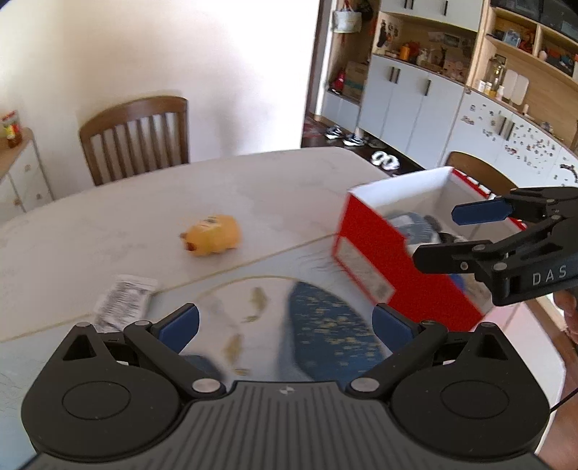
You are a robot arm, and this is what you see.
1. Check this for me: is the yellow animal toy narrower than 20 mm?
nope
2. With the red box located at (370, 248) as reference, answer right or left: where is the yellow animal toy in the image?
left
